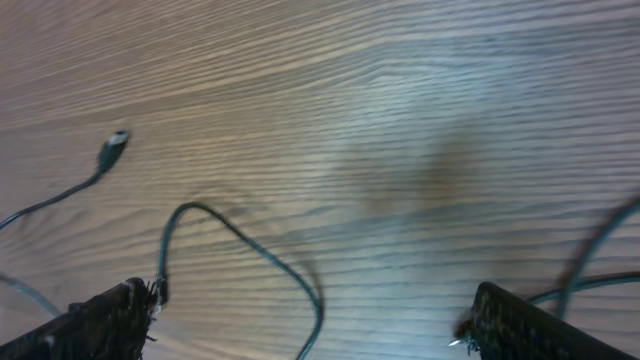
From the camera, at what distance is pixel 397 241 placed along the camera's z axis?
21.1 cm

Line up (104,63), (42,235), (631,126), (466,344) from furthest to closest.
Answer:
(42,235)
(104,63)
(466,344)
(631,126)

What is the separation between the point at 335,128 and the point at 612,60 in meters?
0.15

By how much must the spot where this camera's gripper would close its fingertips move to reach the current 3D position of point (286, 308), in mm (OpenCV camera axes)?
(-23, 65, 154)

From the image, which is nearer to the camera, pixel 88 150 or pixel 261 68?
pixel 261 68

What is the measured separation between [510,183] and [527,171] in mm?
11

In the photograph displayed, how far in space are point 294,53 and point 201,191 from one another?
13.1 centimetres

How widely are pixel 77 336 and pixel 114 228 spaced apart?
0.28 m

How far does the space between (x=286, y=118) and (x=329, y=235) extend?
88 mm

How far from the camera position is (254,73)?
23.3 centimetres

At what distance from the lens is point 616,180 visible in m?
0.17

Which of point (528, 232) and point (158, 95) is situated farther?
point (158, 95)

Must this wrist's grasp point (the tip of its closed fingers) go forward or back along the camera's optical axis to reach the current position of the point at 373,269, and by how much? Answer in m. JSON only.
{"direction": "forward", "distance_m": 0.125}

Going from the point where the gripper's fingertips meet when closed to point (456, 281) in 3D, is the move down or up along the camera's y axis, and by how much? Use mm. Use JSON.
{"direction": "down", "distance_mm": 29}

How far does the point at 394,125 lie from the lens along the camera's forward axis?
0.666 ft

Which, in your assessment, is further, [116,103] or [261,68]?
[116,103]

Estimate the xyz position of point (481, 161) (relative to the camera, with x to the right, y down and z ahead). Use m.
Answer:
(0.095, -0.010, 0.188)

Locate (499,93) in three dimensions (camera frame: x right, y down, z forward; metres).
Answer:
(0.102, -0.048, 0.180)

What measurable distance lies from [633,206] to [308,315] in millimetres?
206

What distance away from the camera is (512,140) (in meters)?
0.18

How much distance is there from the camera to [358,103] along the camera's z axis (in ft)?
0.69

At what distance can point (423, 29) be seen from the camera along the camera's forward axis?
0.623 ft

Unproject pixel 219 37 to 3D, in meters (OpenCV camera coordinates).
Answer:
(-0.073, -0.105, 0.240)

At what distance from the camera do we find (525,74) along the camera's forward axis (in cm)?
17.5

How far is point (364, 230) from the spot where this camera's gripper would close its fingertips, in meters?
0.13

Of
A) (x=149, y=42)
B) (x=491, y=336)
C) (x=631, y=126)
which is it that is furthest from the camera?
(x=149, y=42)

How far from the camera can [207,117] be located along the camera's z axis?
253mm
